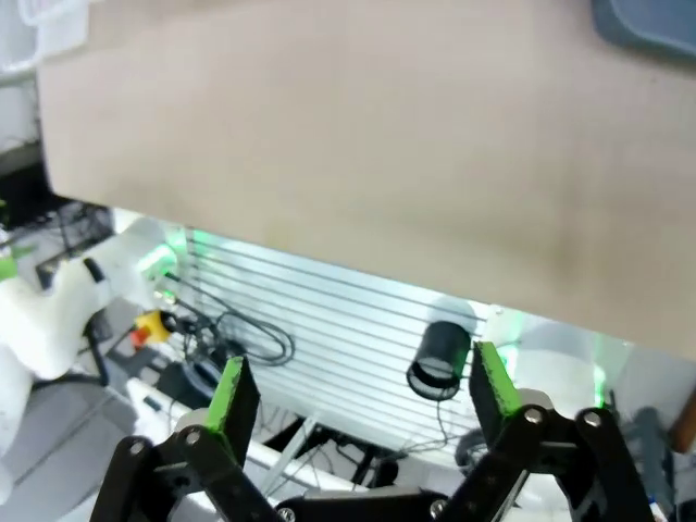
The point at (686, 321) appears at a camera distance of 12.4 inches.
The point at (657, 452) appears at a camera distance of 43.7 inches.
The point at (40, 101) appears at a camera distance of 22.8 inches.
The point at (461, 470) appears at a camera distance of 28.2 inches.
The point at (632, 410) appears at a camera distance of 51.3 inches.
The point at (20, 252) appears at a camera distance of 76.4 inches.
